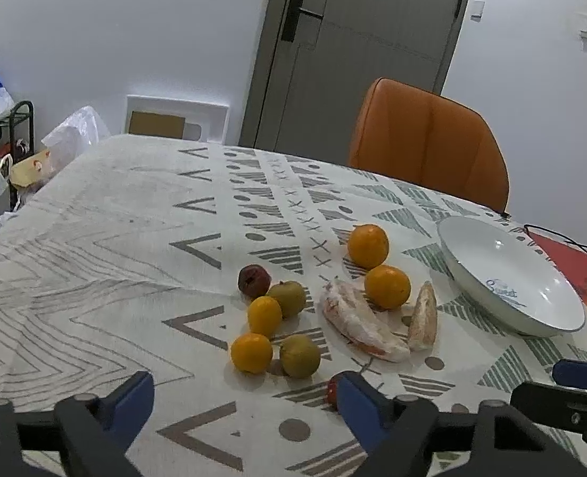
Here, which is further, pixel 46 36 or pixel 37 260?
pixel 46 36

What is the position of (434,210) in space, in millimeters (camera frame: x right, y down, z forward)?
(206, -44, 553)

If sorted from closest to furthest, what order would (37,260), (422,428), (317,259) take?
(422,428), (37,260), (317,259)

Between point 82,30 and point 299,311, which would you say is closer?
point 299,311

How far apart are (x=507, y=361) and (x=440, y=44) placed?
177.1 centimetres

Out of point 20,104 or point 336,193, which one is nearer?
point 336,193

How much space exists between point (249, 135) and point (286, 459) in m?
1.685

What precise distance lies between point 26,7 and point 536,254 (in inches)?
77.73

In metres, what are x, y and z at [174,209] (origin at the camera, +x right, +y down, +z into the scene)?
(-0.114, -0.029, 0.370)

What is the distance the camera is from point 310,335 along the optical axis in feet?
0.892

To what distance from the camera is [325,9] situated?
150.7 centimetres

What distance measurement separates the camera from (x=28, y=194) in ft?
4.590

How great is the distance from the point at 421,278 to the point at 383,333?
0.126m

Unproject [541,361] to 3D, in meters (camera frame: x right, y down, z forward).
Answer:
(0.246, 0.110, 0.317)

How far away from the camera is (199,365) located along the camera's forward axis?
0.720 feet

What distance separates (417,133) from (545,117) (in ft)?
2.107

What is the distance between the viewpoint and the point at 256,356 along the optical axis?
0.730 ft

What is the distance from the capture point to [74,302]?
0.760 ft

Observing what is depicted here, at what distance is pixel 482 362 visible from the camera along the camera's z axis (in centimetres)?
29.3

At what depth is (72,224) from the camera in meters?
0.306

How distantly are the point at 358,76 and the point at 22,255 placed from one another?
66.48 inches

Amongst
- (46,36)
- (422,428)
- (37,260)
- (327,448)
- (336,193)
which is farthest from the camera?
(46,36)

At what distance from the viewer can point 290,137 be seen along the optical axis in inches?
70.10
